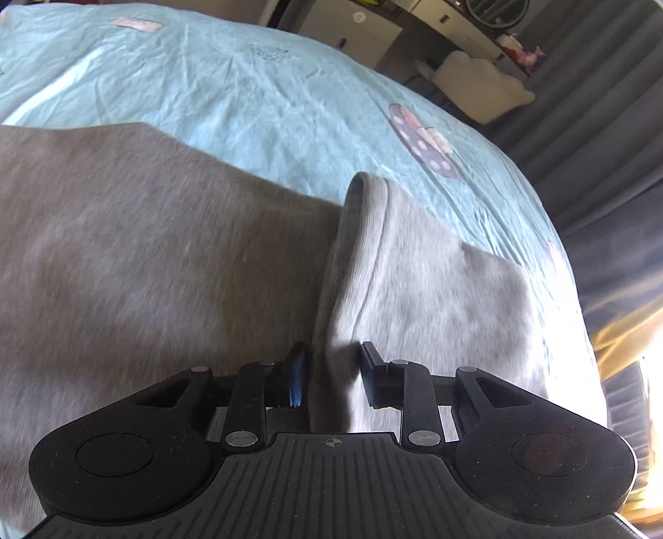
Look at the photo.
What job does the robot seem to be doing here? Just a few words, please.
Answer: Folding clothing on a bed
How much is the distance from the point at 500,185 to the grey pants near 145,248?
Answer: Between the point at 500,185 and the grey pants near 145,248, the distance is 54.7 cm.
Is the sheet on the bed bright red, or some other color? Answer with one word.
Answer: Blue
Along the viewing direction, how far away is the grey pants near 145,248?
Answer: The grey pants near 145,248 appear at a camera distance of 13.5 cm.
The light blue bed sheet near 269,103 vs the point at 199,203: how much deeper into the scene is the first?
Answer: The offset in depth of the light blue bed sheet near 269,103 relative to the point at 199,203 is 11.0 cm.
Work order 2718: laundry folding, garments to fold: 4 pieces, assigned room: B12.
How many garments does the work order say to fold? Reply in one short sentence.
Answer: The work order says to fold 4 pieces.
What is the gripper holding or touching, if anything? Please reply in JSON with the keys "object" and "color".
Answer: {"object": "piece of fabric clothing", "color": "grey"}
